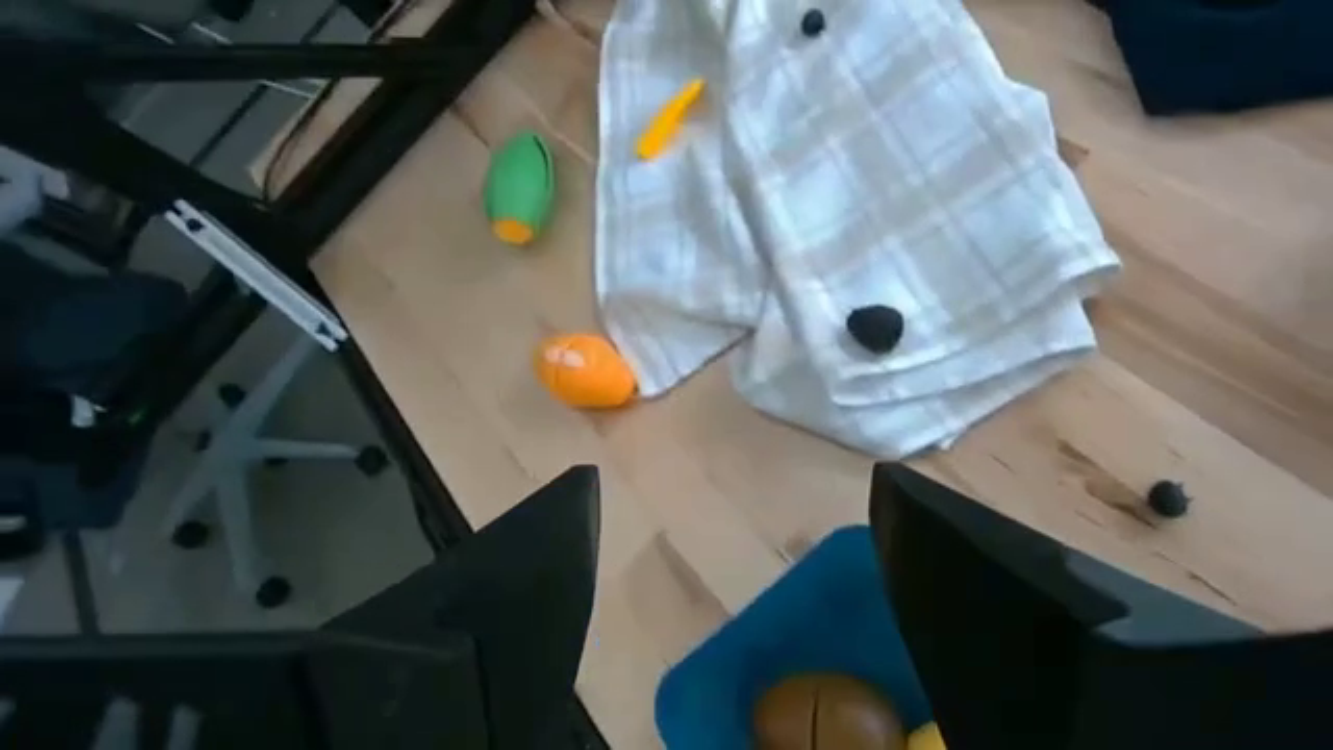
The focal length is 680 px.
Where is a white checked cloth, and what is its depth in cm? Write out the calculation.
Position in the image: (859, 184)
Endpoints: (596, 229), (1098, 229)
Apparent span = 1098 - 596 = 502 px
Actual span ≈ 29.8 cm
Depth = focal length × actual span / apparent span = 680 × 29.8 / 502 = 40.4 cm
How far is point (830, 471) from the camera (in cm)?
35.4
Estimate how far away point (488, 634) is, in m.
0.061
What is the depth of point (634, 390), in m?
0.418
